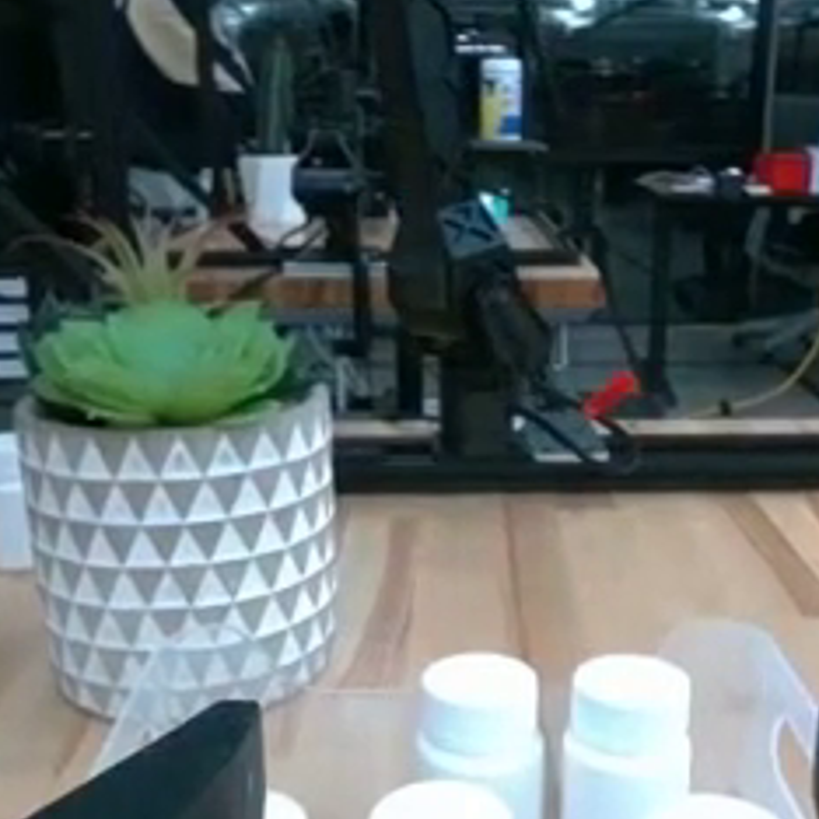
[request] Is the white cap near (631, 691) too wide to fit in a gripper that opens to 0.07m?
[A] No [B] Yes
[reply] A
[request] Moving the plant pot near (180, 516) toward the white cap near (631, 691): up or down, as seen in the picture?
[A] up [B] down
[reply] B
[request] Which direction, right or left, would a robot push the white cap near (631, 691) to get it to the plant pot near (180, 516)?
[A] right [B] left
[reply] B
